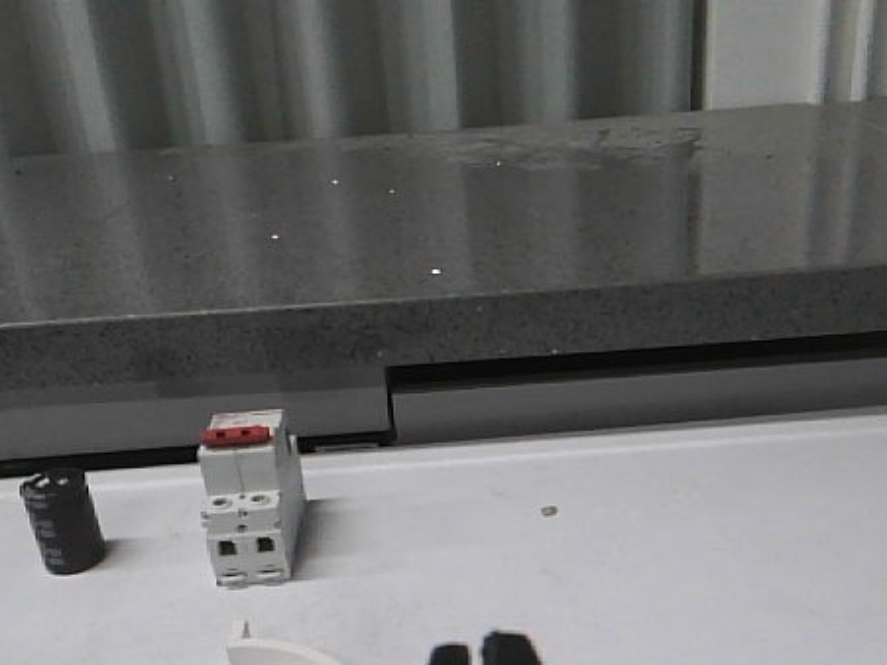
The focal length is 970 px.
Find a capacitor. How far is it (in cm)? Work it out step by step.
Position in the image: (58, 496)
Opposite edges: (47, 470), (80, 569)
Span in the image = sqrt((80 - 47)**2 + (569 - 470)**2) = 104 px
Physical span ~ 5.2 cm
Depth = focal length * physical span / span in the image = 970 * 5.2 / 104 = 48.5 cm
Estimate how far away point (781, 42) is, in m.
1.052
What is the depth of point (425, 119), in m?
1.052
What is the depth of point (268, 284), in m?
0.579
